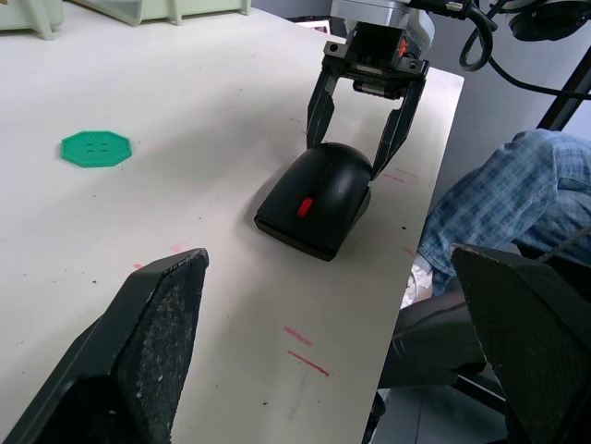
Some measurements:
Q1. Not the length, the width: how wide is the mouse? Use millimetres.
A1. About 61 millimeters

Q2. what depth is the mouse at
Use millimetres.
A2. About 242 millimeters

